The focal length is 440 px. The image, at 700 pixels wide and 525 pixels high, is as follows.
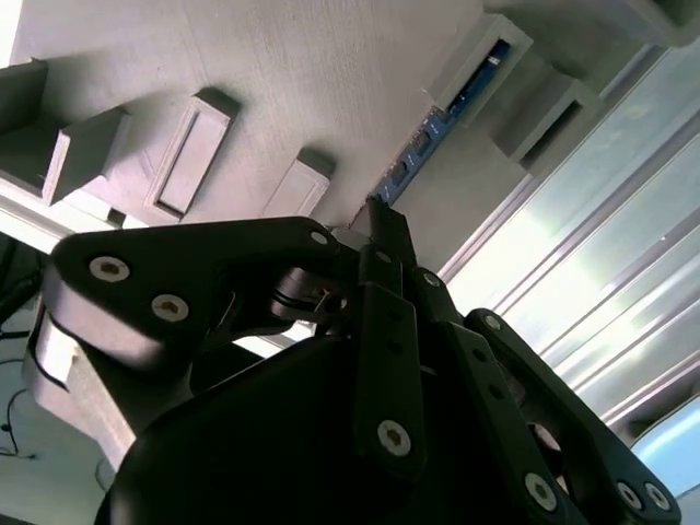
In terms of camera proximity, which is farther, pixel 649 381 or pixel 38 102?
pixel 649 381

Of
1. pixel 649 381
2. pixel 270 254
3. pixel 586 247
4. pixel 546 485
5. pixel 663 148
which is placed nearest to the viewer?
pixel 546 485

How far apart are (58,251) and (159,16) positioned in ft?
0.42

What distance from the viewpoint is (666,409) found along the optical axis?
274 millimetres

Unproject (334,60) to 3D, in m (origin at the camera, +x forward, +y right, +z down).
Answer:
(0.171, -0.006, -0.078)

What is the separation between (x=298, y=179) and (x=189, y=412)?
135 mm

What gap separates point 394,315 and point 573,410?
48 mm

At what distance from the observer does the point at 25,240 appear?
0.739ft

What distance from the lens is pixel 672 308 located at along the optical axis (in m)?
0.23

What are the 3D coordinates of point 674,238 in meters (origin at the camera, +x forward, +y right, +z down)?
(0.214, 0.163, -0.010)

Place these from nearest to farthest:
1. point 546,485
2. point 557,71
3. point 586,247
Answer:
point 546,485 → point 557,71 → point 586,247

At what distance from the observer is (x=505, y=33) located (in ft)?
0.47

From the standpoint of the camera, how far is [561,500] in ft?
0.23

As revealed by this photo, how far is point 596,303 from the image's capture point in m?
0.23

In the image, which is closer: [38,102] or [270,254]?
[270,254]

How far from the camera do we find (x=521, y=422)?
83 mm

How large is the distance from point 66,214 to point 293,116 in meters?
0.13

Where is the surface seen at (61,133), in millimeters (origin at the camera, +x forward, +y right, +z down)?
(150, -100, -44)

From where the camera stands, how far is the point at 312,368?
0.08 meters

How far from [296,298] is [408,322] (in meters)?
0.03

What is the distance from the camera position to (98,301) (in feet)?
0.23

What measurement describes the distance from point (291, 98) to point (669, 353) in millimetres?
255
